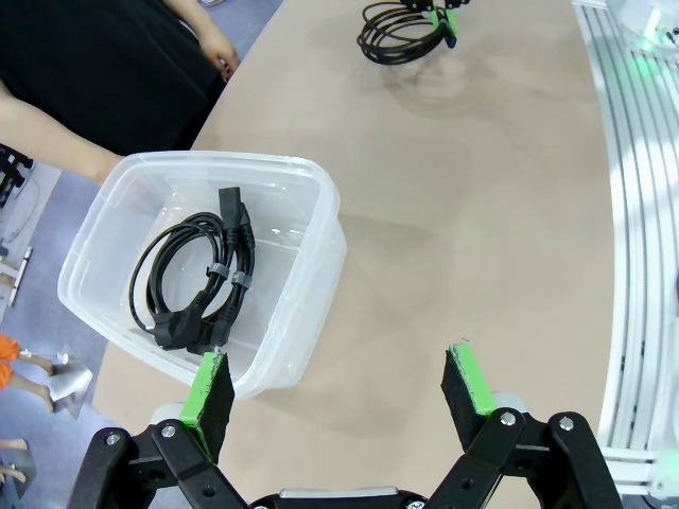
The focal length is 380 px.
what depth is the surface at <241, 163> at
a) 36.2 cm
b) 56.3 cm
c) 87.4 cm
a

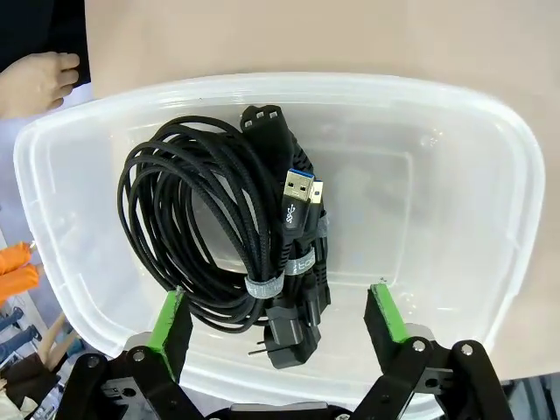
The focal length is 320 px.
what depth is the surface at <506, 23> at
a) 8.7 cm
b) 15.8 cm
b

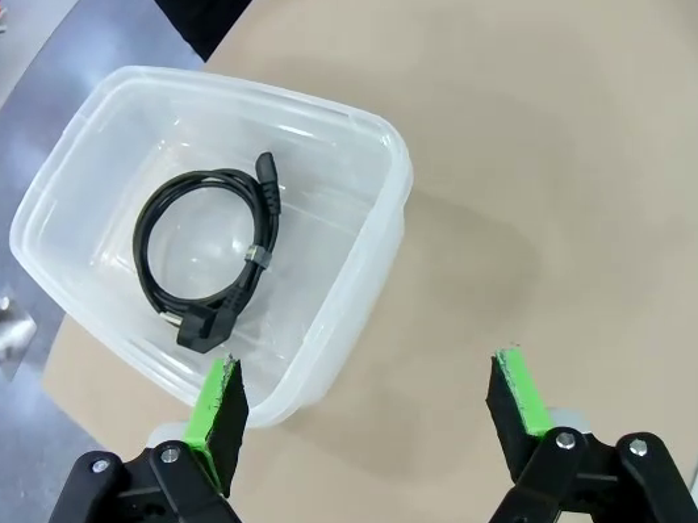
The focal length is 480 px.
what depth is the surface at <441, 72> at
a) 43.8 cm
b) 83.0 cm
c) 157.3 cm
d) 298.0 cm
a

